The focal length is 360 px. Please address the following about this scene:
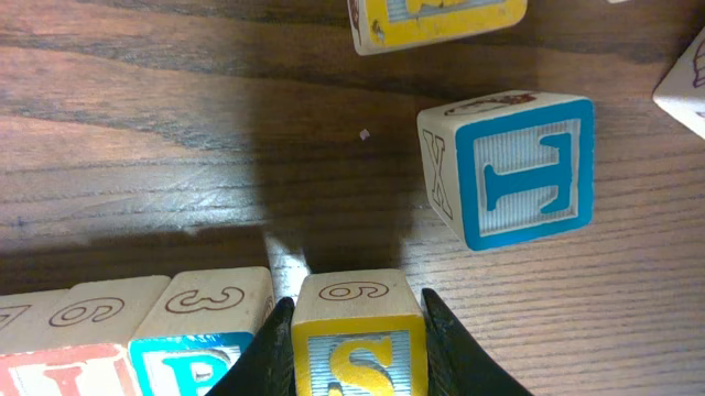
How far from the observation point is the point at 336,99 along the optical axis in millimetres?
98

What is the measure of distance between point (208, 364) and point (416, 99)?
86 mm

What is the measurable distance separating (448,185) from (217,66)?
0.218 ft

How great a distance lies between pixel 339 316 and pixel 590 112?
0.07m

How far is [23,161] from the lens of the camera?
3.82 inches

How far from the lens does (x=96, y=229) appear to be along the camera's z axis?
10.5cm

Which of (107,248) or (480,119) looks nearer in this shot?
(480,119)

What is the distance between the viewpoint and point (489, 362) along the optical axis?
60 millimetres

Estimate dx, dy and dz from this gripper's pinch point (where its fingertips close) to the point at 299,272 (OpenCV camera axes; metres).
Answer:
(-0.016, -0.011, 0.019)

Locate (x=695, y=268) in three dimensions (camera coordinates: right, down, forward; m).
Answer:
(0.123, 0.026, 0.126)

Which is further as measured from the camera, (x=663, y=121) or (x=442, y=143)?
(x=663, y=121)

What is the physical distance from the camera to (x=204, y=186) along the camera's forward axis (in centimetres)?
10.3

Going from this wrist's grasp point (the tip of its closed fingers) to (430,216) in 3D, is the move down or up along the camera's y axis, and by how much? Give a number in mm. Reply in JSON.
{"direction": "up", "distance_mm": 29}

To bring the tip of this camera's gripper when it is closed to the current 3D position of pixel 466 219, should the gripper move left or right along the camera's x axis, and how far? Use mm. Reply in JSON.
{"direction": "right", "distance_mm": 26}

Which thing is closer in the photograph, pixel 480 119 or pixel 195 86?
pixel 480 119

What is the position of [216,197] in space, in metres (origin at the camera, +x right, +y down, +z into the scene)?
(-0.039, 0.000, 0.104)

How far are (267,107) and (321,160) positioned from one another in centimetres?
2.1

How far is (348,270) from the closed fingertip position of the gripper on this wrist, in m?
0.02

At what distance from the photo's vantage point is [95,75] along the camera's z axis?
0.301 ft

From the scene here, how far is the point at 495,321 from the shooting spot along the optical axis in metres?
0.13

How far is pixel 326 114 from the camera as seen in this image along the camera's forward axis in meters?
0.10

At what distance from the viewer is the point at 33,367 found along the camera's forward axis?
0.271ft

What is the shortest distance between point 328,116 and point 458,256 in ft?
0.20

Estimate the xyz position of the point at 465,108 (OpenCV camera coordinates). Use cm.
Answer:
(2.9, -2.2, 8.8)
